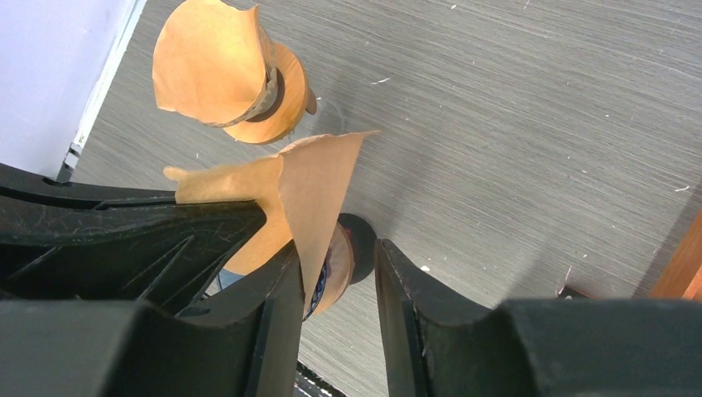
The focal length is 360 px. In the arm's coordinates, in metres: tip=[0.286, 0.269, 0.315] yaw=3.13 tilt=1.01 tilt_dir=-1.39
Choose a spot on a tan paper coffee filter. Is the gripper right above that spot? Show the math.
Tan paper coffee filter: pixel (295, 179)
Going straight down, the gripper lands at: (415, 243)
Offset right in the picture ~ -0.011 m
Offset up in the picture ~ 0.025 m
Picture right, in the arm's axes = (cos(yaw), sin(yaw)) = (cos(3.13), sin(3.13)) = (-1.000, 0.012)
Picture up, in the arm's axes = (-sin(yaw), cos(yaw)) = (-0.012, -1.000)
Move = offset right * picture right + offset up * picture up = -0.011 * (-1.000, 0.012) + 0.025 * (-0.012, -1.000) = (0.011, -0.025) m
New position = tip + move = (0.286, 0.269) + (0.011, -0.025) = (0.297, 0.244) m
Distance to move = sqrt(0.011**2 + (-0.025)**2) = 0.027 m
Lined up (within 0.02 m)? 0.027 >= 0.02, so no
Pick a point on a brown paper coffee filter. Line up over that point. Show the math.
Brown paper coffee filter: pixel (213, 51)
Going straight down, the gripper lands at: (415, 243)
Offset right in the picture ~ -0.153 m
Offset up in the picture ~ 0.168 m
Picture right, in the arm's axes = (cos(yaw), sin(yaw)) = (cos(3.13), sin(3.13)) = (-1.000, 0.012)
Picture up, in the arm's axes = (-sin(yaw), cos(yaw)) = (-0.012, -1.000)
Move = offset right * picture right + offset up * picture up = -0.153 * (-1.000, 0.012) + 0.168 * (-0.012, -1.000) = (0.151, -0.170) m
New position = tip + move = (0.286, 0.269) + (0.151, -0.170) = (0.437, 0.099) m
Distance to move = sqrt(0.151**2 + (-0.170)**2) = 0.227 m
Lined up before the move (within 0.02 m)? 0.227 >= 0.02, so no
